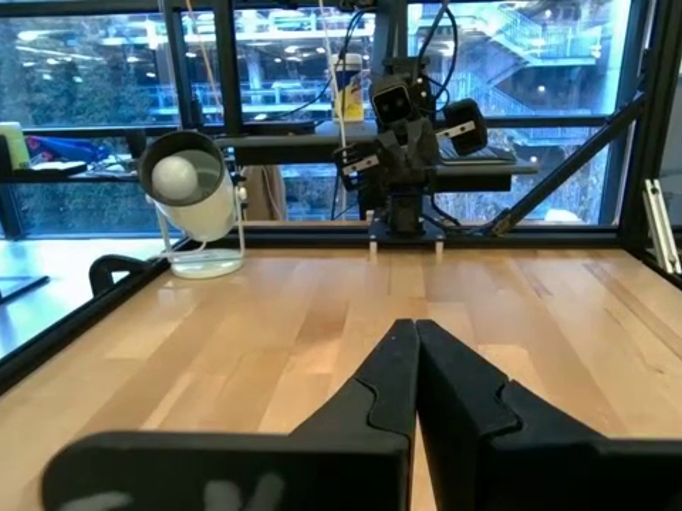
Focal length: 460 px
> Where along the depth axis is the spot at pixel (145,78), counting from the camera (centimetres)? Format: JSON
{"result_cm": 308}
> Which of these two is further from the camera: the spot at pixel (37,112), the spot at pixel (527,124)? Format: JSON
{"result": "spot at pixel (37,112)"}
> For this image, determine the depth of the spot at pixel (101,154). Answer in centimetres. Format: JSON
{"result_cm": 243}
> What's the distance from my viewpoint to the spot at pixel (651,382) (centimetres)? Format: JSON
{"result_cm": 38}
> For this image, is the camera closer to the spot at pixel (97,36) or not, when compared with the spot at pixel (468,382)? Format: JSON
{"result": false}
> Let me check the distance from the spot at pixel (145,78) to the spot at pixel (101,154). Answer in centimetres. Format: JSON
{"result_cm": 91}
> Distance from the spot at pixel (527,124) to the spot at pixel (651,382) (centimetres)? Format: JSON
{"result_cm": 238}
